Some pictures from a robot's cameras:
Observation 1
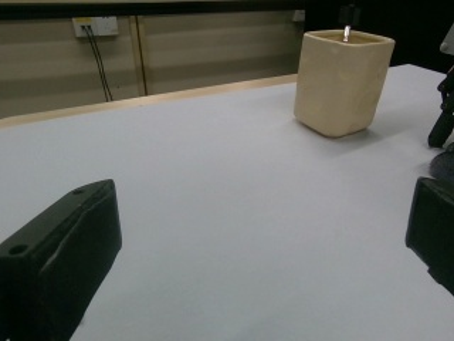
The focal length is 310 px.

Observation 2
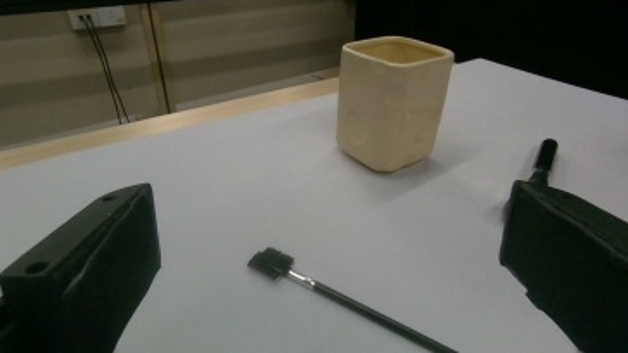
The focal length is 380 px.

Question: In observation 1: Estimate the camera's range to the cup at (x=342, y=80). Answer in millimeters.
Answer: Around 322 mm.

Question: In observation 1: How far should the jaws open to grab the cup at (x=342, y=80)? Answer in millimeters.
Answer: That'd be about 98 mm.

